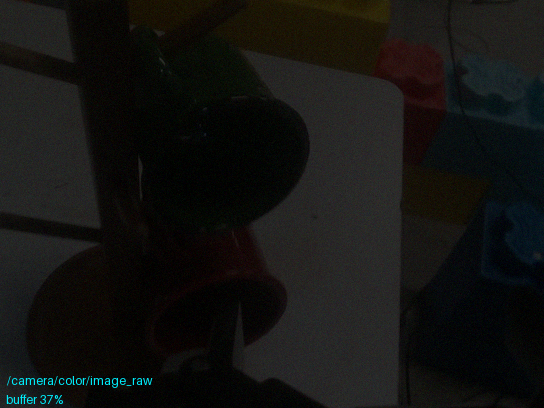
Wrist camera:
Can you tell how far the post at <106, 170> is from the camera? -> It's roughly 303 mm from the lens.
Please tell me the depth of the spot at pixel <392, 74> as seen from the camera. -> Approximately 1063 mm.
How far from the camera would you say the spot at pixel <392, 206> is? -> The spot at pixel <392, 206> sits about 589 mm away.
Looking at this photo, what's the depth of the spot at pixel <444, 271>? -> Roughly 1049 mm.
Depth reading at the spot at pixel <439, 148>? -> The depth is 1137 mm.
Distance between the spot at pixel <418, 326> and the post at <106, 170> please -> Straight line: 926 mm.
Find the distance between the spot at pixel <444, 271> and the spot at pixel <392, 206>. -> Looks like 508 mm.
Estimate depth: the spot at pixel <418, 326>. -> 1122 mm, roughly.
